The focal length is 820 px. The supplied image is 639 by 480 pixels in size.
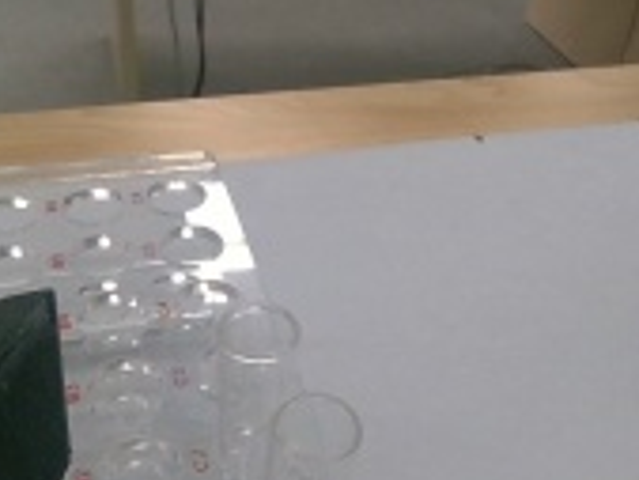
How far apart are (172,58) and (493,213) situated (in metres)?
1.399

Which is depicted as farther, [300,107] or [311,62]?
[311,62]

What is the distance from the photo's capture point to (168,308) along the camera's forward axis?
20.5 cm

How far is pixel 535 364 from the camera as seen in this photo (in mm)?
298

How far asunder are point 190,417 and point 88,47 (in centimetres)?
199.2

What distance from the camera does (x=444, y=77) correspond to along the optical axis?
2016 mm

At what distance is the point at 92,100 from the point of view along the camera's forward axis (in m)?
1.822

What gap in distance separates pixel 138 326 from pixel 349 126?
28.7 centimetres

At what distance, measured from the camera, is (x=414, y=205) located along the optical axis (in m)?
0.374

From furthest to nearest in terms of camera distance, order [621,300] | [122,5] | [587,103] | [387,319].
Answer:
[122,5]
[587,103]
[621,300]
[387,319]

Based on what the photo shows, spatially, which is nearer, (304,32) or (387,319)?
(387,319)

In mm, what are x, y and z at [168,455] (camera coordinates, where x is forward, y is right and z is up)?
(167, -32, -45)

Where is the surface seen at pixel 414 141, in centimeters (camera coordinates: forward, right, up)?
(45.9, 5.1, 5.3)

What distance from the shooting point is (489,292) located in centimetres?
32.9

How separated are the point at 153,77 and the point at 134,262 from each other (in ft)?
5.045

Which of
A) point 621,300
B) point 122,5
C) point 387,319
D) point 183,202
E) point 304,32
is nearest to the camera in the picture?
point 183,202

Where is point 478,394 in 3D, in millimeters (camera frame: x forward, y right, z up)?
(284, 55, -54)

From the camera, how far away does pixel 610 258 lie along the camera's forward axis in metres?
0.356

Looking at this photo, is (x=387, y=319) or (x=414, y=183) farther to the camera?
(x=414, y=183)

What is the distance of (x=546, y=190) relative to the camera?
0.393 m

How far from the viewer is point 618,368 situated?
0.301 meters

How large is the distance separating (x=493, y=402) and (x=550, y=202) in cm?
13.6

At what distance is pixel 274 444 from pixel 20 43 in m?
2.057
